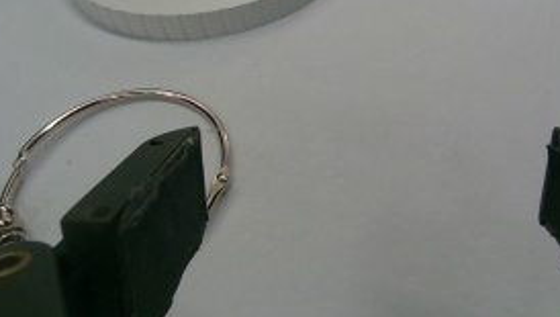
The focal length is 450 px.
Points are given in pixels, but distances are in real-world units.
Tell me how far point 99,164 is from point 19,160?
1.26 inches

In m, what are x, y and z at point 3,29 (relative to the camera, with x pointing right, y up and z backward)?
(-0.148, 0.070, -0.253)

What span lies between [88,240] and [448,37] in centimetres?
19.3

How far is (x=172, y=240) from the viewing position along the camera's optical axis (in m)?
0.08

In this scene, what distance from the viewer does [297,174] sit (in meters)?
0.17

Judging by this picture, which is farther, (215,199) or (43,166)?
(43,166)

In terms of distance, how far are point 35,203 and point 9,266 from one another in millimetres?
131

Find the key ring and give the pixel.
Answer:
(131, 144)

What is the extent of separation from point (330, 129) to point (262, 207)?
44 millimetres

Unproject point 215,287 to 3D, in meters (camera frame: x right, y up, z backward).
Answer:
(-0.021, -0.043, -0.155)

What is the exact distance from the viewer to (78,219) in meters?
0.07

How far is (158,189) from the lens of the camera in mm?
77

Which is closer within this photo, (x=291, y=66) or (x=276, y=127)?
(x=276, y=127)

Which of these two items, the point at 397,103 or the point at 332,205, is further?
the point at 397,103

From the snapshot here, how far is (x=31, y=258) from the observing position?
2.63 inches

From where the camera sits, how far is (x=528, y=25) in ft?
0.68

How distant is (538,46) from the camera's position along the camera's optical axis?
19.9 cm

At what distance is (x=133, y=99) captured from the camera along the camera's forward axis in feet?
0.69
